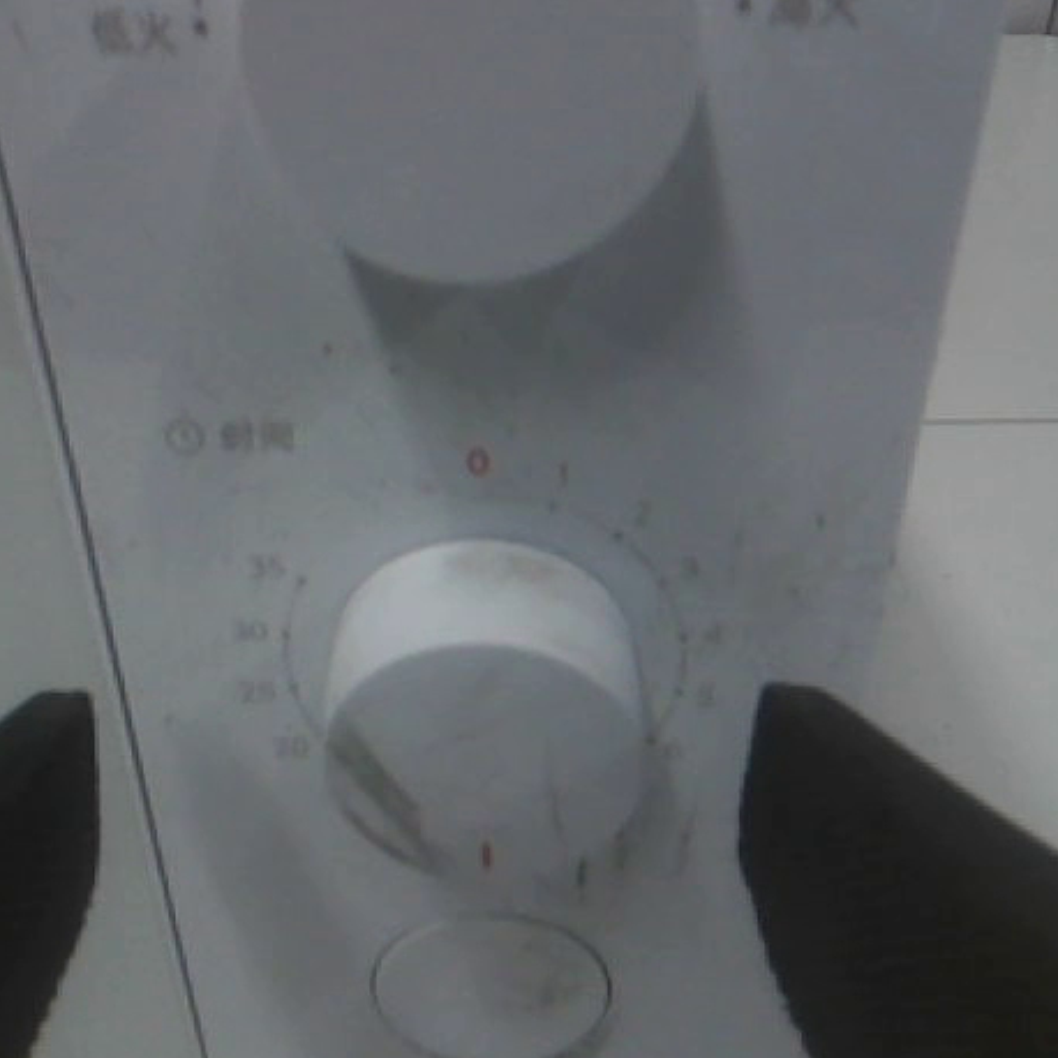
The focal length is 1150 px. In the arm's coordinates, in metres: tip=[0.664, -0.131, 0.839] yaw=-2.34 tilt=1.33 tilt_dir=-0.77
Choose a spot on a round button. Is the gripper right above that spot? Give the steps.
Round button: pixel (488, 987)
Going straight down, the gripper lands at: (422, 855)
Error right in the image ~ 0.011 m
Error up in the image ~ 0.016 m, after correcting for the viewing angle (in raw pixels, the point is below the landing spot)
Image right, in the arm's axes = (cos(yaw), sin(yaw)) = (cos(-2.34), sin(-2.34)) = (-0.696, -0.718)
Image up, in the arm's axes = (-sin(yaw), cos(yaw)) = (0.718, -0.696)
Move = error right * image right + error up * image up = 0.011 * (-0.696, -0.718) + 0.016 * (0.718, -0.696) = (0.004, -0.019) m
Target = tip + move = (0.664, -0.131) + (0.004, -0.019) = (0.668, -0.150) m
Distance to move = sqrt(0.004**2 + (-0.019)**2) = 0.019 m
Lined up (within 0.02 m)? 0.019 < 0.02, so yes
